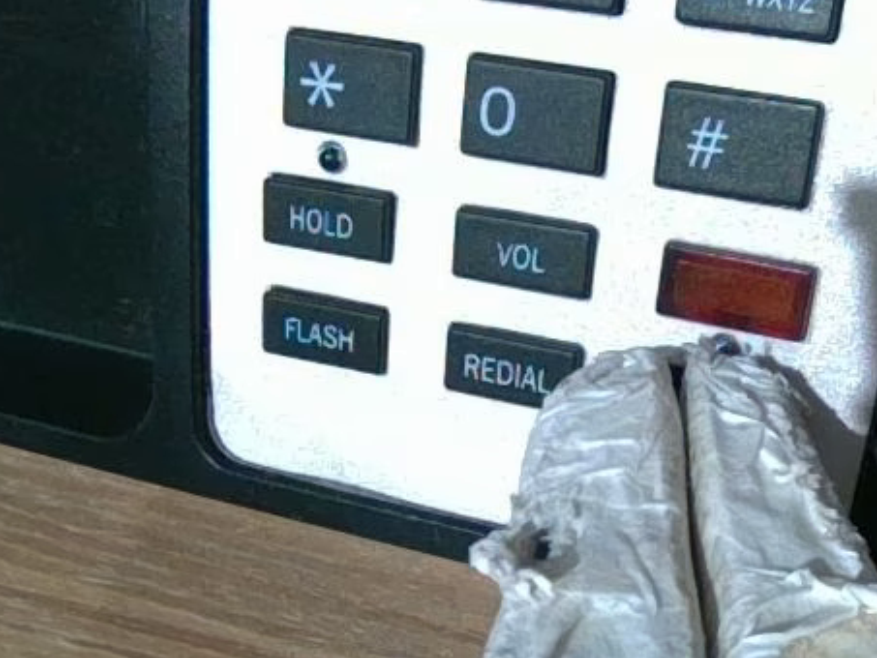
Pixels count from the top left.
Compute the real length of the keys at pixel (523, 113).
That's around 0.6 inches.

